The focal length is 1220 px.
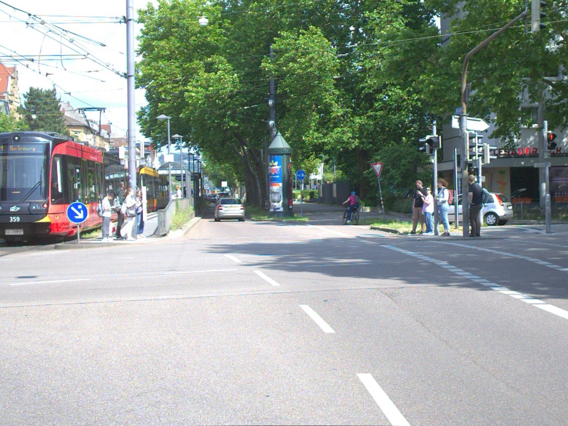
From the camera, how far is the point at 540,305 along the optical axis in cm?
1670

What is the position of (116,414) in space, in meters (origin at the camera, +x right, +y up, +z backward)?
(-1.21, -1.45, -8.83)

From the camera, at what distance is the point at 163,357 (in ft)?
38.3

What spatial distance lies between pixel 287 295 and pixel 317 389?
825cm

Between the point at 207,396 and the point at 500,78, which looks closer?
the point at 207,396

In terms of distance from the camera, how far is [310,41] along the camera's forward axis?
2905 inches

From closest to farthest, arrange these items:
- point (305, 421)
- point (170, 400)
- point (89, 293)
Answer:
point (305, 421) < point (170, 400) < point (89, 293)

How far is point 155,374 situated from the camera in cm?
1067

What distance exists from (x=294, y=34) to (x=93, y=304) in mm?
60660

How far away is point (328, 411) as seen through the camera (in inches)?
348

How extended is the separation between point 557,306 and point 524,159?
174 ft

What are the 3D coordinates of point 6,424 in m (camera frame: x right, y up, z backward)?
(-1.92, -1.45, -8.45)

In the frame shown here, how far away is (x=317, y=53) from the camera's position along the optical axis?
75961 millimetres

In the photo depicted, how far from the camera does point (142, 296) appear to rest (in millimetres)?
18051

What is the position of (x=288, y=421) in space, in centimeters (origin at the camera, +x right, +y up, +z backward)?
(3, -145, -854)

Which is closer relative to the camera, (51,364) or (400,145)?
(51,364)

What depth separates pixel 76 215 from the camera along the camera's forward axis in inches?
1326

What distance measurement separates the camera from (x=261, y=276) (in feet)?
70.0

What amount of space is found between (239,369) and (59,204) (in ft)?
85.7

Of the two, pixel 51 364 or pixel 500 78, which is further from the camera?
pixel 500 78

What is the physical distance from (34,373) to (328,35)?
2523 inches

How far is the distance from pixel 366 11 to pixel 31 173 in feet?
133

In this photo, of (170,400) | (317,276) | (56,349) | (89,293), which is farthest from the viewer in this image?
(317,276)
